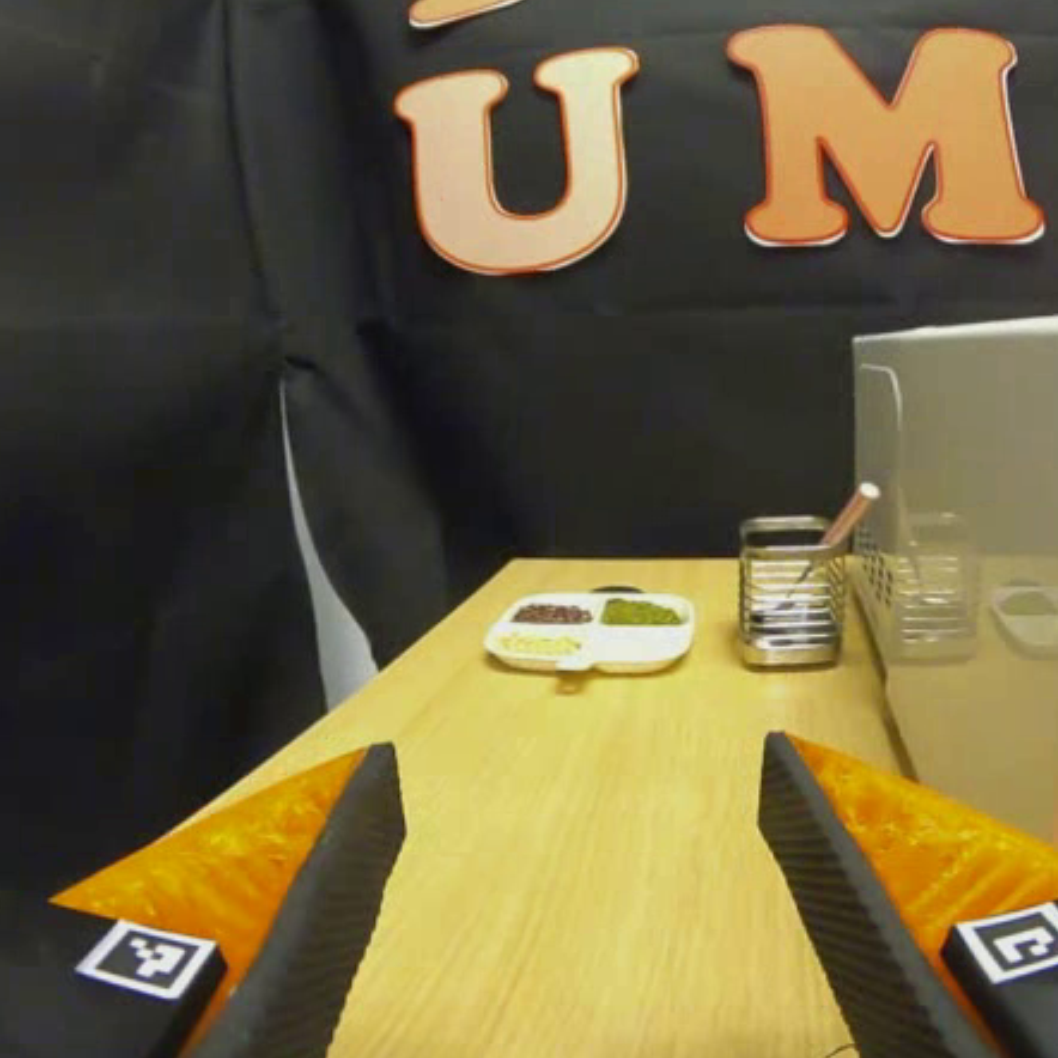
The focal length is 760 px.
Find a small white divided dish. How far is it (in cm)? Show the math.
Position in the image: (592, 630)
Edge pixels: (492, 628), (695, 633)
Span in the image = √((695 − 492)² + (633 − 628)²) = 203 px
Real span ≈ 16.3 cm
Depth = focal length × real span / span in the image = 760 × 16.3 / 203 = 61.0 cm
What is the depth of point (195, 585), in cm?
79.8
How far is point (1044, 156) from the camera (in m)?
0.73
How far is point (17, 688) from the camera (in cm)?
53.7
